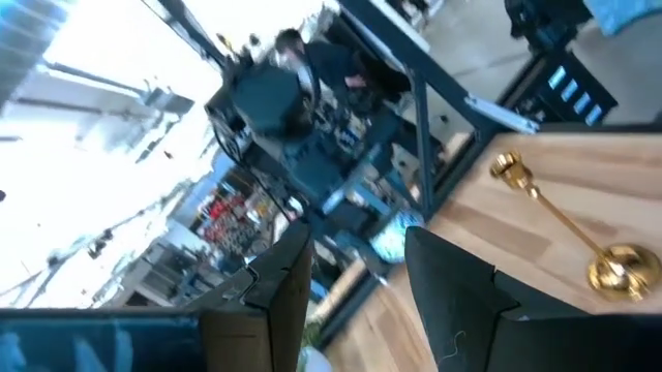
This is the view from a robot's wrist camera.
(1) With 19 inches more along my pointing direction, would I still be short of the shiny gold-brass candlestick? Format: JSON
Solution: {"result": false}
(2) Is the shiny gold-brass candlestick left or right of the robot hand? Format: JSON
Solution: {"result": "right"}
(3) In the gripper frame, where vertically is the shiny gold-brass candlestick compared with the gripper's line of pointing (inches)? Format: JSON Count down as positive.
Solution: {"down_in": 5.5}
